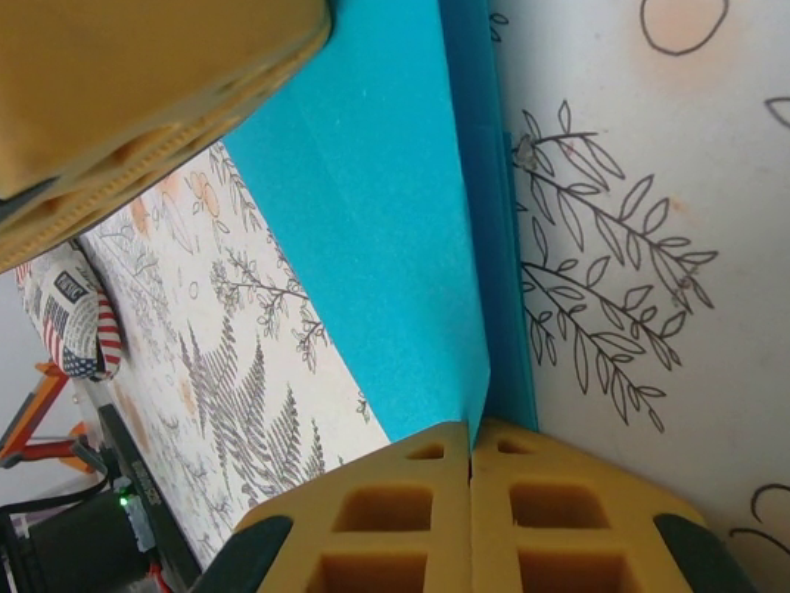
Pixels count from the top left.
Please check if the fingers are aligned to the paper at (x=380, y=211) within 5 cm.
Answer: yes
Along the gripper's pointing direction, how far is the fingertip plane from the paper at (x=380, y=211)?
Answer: 18 mm
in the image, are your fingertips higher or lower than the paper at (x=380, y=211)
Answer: lower
